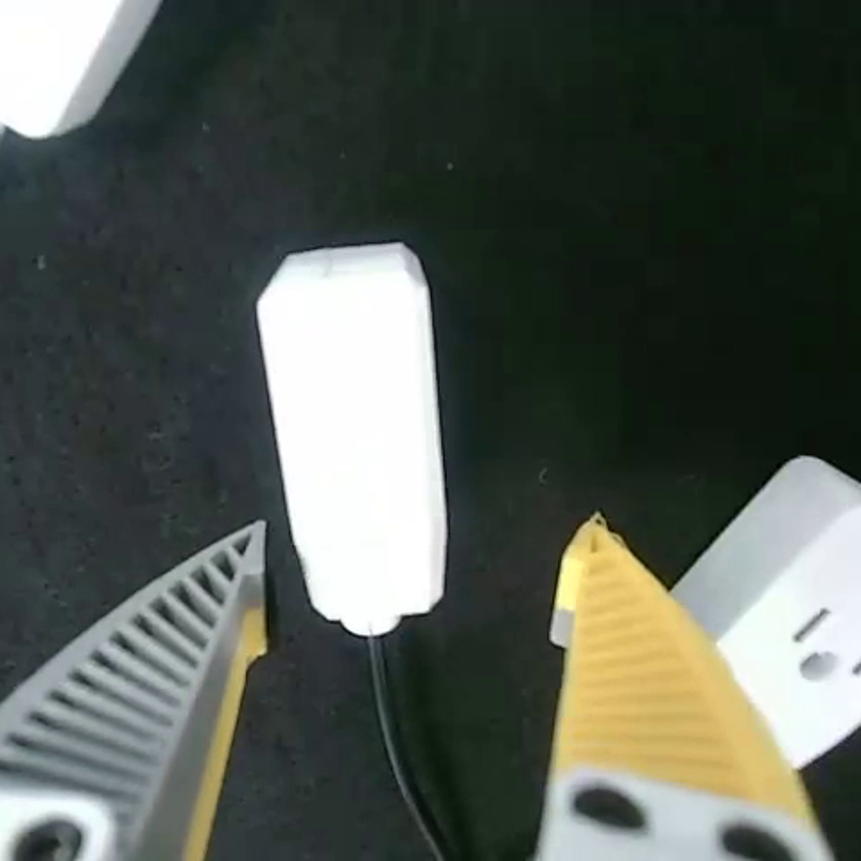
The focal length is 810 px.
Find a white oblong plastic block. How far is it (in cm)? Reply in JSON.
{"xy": [354, 420], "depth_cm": 10.3}
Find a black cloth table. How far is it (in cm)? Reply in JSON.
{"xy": [617, 216], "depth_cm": 12.3}
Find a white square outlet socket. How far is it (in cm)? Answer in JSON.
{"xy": [809, 626], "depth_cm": 12.7}
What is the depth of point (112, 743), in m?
0.085
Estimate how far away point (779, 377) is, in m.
0.131
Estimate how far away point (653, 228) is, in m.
0.123
